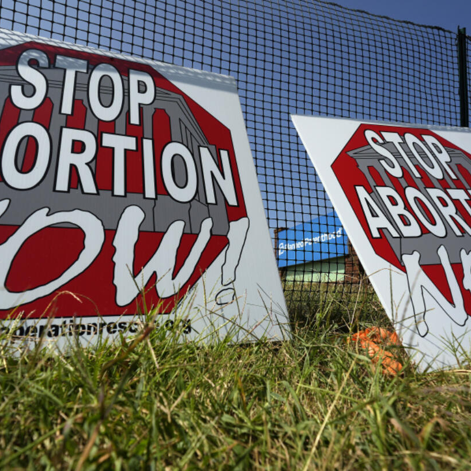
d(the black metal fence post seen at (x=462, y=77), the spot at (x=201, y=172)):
156.4 centimetres
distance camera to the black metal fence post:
199.0 centimetres
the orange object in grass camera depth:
91.2 centimetres
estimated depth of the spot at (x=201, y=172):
113.6 centimetres
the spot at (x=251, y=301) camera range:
103.4 centimetres
